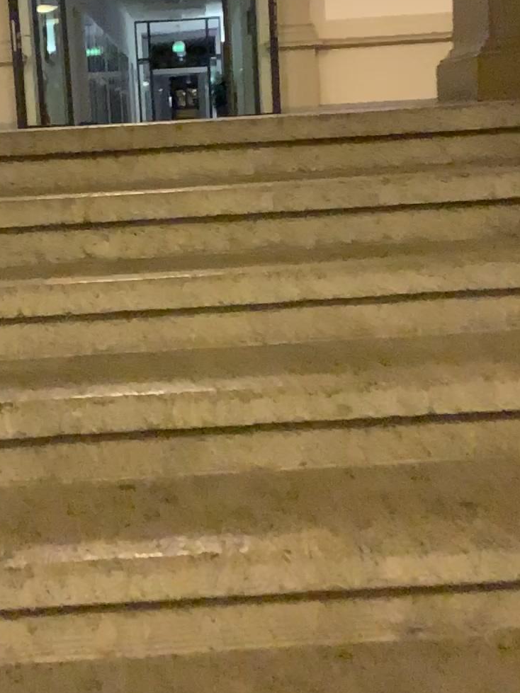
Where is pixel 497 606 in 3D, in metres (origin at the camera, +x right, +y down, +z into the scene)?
(0.34, 0.37, 1.68)

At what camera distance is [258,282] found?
7.65 ft

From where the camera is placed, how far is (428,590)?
65.7 inches

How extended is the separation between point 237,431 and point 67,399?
0.99ft

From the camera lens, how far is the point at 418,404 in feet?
6.38

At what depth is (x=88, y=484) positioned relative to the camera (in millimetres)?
1888

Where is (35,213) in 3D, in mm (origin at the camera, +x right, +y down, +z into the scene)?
(-508, -300, 2525)

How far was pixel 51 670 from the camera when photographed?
1613mm

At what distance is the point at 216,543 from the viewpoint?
5.49 feet

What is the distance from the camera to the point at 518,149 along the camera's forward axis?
9.07 ft

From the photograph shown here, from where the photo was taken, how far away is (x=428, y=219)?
2528mm

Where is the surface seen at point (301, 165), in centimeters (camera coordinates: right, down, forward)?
(10, -44, 275)

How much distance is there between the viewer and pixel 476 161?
108 inches

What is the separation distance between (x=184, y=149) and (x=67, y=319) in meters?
0.75
